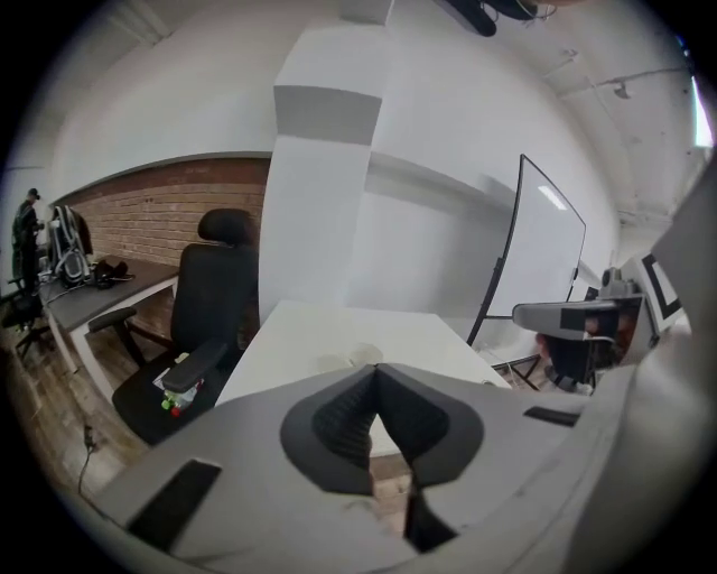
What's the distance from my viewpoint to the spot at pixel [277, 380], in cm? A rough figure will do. The camera sees the spot at pixel [277, 380] at a depth of 32 centimetres.
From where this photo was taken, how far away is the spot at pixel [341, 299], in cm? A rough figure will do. Measured from the camera, the spot at pixel [341, 299] is 77 centimetres away.
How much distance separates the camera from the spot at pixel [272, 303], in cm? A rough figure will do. The spot at pixel [272, 303] is at a depth of 72 centimetres.
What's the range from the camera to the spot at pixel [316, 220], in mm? The z-distance from the camera to the spot at pixel [316, 220] is 640 millimetres.
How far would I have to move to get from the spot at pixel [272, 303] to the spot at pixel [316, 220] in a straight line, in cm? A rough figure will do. Straight-line distance, the spot at pixel [272, 303] to the spot at pixel [316, 220]: 42 centimetres.
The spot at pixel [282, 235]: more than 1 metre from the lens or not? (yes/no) No
